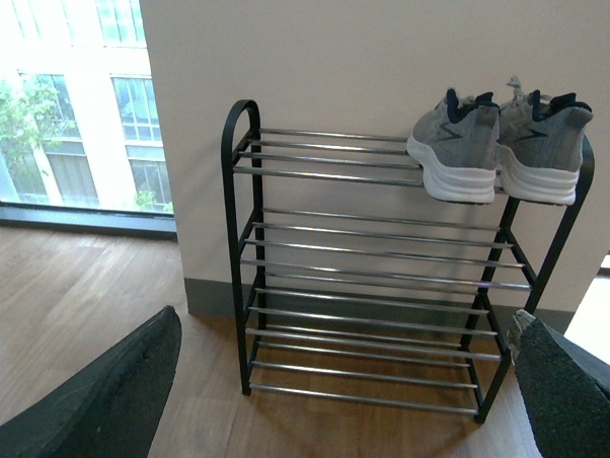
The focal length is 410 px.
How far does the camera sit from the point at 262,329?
0.88m

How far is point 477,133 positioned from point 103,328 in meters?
0.95

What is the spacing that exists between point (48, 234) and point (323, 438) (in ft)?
3.88

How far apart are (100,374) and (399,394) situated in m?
0.81

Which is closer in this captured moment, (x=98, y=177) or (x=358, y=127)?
(x=358, y=127)

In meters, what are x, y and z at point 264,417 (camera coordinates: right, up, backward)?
(-0.075, -0.355, -0.751)

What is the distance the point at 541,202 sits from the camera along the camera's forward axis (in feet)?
1.54

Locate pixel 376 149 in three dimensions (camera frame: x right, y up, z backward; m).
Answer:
(0.111, 0.124, -0.634)

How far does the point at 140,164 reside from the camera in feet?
4.37

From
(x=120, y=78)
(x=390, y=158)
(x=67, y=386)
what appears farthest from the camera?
(x=120, y=78)

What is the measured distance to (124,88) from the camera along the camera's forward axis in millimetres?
1219

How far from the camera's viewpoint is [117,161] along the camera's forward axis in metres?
1.34

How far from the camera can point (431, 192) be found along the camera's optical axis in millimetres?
497

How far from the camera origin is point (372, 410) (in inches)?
30.11

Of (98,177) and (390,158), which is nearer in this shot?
(390,158)

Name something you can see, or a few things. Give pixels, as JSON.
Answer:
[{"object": "rack", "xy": [365, 261]}]

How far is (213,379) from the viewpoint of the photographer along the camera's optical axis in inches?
32.25

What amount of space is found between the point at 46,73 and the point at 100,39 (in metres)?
0.23
